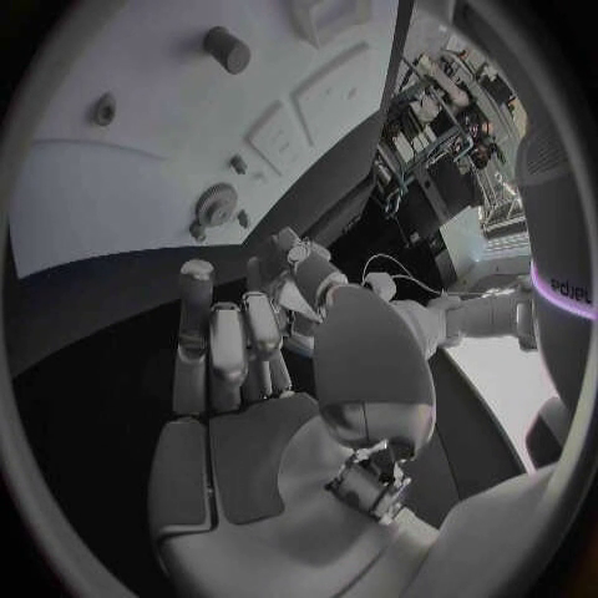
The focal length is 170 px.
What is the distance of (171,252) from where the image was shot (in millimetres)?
220

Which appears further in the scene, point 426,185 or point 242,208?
point 426,185

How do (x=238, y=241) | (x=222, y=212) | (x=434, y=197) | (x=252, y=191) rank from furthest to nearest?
(x=434, y=197) → (x=238, y=241) → (x=252, y=191) → (x=222, y=212)

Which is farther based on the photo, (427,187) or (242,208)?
(427,187)

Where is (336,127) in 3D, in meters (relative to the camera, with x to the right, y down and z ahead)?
(0.073, -0.235, 0.228)

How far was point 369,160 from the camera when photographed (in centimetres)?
46.2

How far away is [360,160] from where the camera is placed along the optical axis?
423mm

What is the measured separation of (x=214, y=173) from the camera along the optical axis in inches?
6.43

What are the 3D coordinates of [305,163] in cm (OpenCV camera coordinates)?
(2.2, -20.4, 28.1)

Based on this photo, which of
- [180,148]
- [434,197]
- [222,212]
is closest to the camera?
[180,148]

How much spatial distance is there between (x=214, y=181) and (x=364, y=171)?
0.59 m

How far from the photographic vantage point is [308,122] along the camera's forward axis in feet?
0.60

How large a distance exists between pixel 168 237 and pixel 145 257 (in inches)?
1.68

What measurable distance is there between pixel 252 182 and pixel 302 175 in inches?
5.20

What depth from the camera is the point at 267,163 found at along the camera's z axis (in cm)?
21.4

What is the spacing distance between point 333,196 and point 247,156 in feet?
1.59

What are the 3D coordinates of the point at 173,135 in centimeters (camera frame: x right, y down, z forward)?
(-9.7, -10.5, 8.9)

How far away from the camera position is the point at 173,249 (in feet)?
0.72

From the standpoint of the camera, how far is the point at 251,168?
0.659ft

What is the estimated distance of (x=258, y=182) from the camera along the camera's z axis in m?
0.24

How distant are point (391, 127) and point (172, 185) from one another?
1.33m

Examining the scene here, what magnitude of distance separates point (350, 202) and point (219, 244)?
2.911 feet
